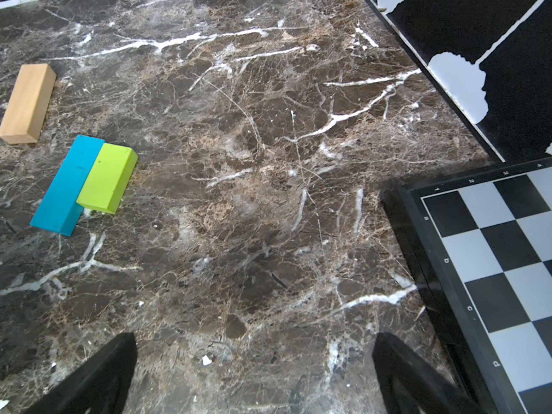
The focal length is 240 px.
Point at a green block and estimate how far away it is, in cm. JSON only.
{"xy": [106, 182], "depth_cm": 22.0}
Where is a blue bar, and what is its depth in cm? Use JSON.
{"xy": [59, 211], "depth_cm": 21.0}
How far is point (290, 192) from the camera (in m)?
0.231
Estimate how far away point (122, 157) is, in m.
0.229
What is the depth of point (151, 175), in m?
0.239
